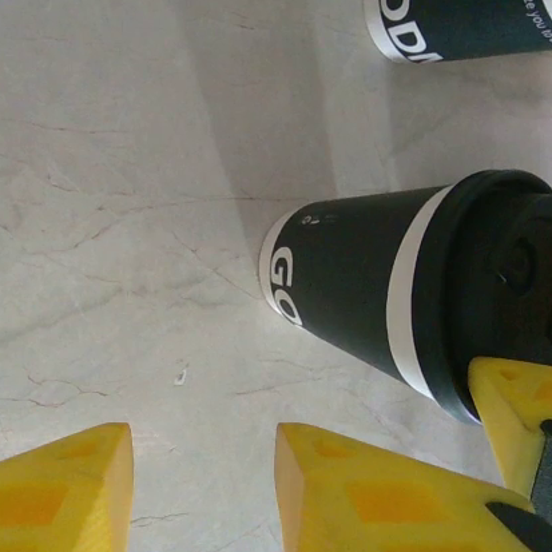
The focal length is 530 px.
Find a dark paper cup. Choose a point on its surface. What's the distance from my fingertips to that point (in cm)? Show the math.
Where the fingertips would meet: at (204, 451), depth ≈ 9.3 cm
Dark paper cup: at (423, 281), depth ≈ 15.8 cm
Forward = object depth - fingertip depth = 15.8 - 9.3 = 6.5 cm
Right of the fingertips ≈ 6.7 cm
Down from the fingertips ≈ -2.7 cm
Total distance = sqrt(forward^2 + right^2 + down^2) = sqrt(6.5^2 + 6.7^2 + (-2.7)^2) = 9.7 cm
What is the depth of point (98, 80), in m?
0.215
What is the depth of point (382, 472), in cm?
7.1
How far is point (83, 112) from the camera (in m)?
0.213
